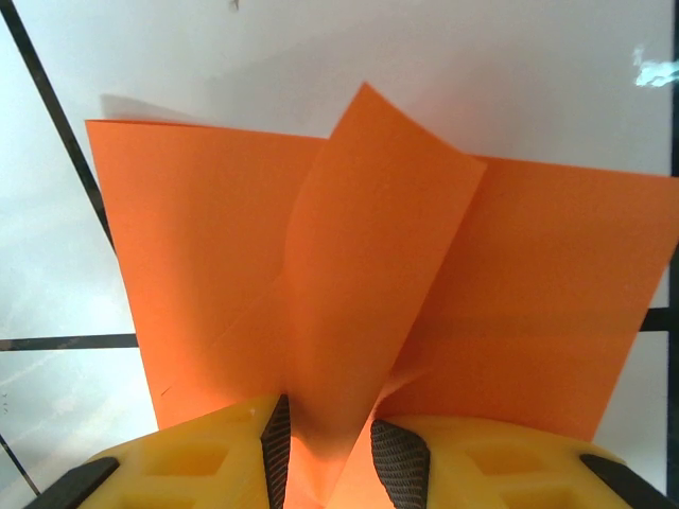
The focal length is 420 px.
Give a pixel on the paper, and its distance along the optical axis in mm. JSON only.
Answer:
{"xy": [371, 244], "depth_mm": 70}

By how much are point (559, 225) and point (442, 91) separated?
27 mm

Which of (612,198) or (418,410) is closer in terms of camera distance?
(612,198)

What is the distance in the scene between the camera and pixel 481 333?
0.236 feet

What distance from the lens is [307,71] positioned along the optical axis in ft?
0.22

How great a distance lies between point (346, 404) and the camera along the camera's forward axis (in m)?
0.08

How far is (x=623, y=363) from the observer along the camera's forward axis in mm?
70

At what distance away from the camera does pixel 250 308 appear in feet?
0.27

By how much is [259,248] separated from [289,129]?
0.02 meters

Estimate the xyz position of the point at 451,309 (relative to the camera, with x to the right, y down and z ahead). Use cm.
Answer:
(1.9, 0.9, 7.2)

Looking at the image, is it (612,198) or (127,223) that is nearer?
(612,198)

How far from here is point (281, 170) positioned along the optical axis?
0.234ft

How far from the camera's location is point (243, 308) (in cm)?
8.4

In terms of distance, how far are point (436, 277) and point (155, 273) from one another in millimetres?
56

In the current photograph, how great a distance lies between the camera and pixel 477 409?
7.8cm

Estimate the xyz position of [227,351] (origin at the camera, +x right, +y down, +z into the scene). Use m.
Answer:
(-0.024, 0.020, 0.088)
